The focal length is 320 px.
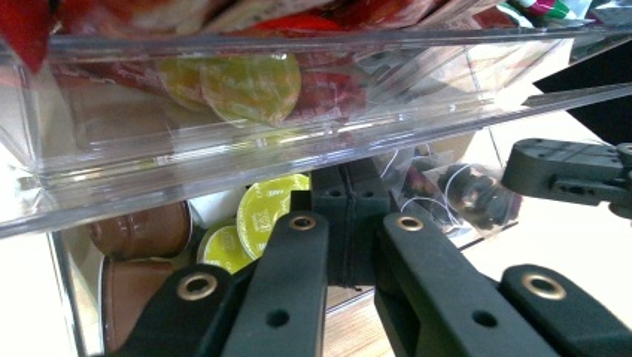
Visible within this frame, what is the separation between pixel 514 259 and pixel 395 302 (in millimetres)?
292

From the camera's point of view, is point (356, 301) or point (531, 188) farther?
point (356, 301)

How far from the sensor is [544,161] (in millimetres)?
144

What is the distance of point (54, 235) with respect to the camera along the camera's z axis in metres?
0.12

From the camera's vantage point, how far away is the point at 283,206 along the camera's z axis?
16.5 cm

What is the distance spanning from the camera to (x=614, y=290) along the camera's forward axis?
31.0 cm

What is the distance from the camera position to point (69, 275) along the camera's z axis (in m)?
0.12

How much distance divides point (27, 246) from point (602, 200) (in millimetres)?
327

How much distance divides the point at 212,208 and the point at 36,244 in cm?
14.2

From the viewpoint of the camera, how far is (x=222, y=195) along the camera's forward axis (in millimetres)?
171

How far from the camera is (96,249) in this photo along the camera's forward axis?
14.6 cm

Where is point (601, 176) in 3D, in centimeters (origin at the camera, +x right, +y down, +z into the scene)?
(12.5, -0.1, 14.0)

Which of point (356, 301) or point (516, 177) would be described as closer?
point (516, 177)

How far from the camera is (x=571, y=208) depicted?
0.37 meters

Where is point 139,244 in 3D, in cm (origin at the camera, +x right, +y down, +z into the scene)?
(-8.4, 3.1, 15.2)

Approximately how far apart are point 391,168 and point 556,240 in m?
0.23

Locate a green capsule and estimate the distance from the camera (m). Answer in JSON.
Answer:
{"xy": [269, 204], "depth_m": 0.163}

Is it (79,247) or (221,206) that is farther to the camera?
(221,206)
